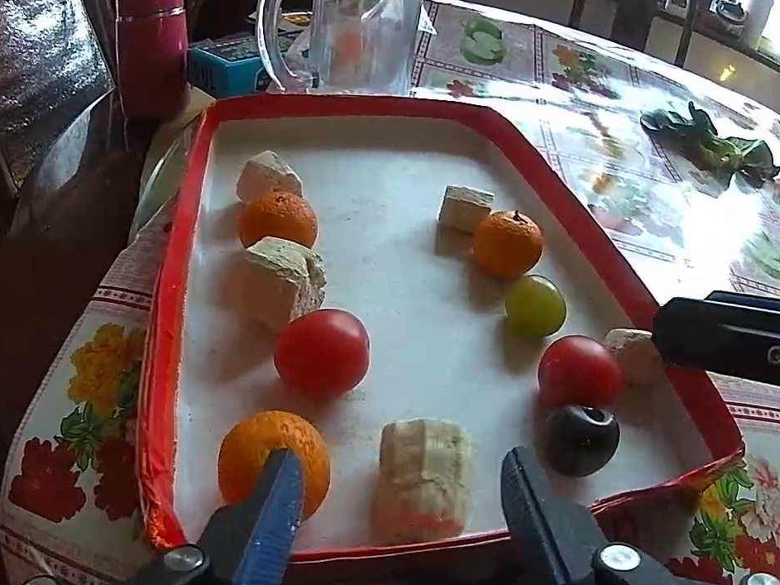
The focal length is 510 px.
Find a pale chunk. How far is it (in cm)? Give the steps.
Pixel: (423, 481)
Edge pixels: (378, 476), (470, 488)
Span in pixels = sqrt((470 - 378)**2 + (488 - 476)**2) = 93 px
Actual span ~ 2.8 cm
Distance = focal length * actual span / span in pixels = 510 * 2.8 / 93 = 15.4 cm
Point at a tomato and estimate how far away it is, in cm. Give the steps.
Pixel: (321, 353)
Edge pixels: (280, 377), (367, 333)
Span in pixels = sqrt((367 - 280)**2 + (377 - 333)**2) = 97 px
Actual span ~ 3.4 cm
Distance = focal length * actual span / span in pixels = 510 * 3.4 / 97 = 17.9 cm
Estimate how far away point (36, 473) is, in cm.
15.4
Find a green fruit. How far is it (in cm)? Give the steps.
Pixel: (534, 305)
Edge pixels: (512, 332), (557, 287)
Span in pixels = sqrt((557 - 512)**2 + (332 - 287)**2) = 64 px
Actual span ~ 2.8 cm
Distance = focal length * actual span / span in pixels = 510 * 2.8 / 64 = 22.3 cm
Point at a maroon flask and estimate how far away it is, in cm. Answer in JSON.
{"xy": [151, 47], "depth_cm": 37.0}
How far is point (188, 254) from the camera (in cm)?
21.7
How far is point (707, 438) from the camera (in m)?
0.177
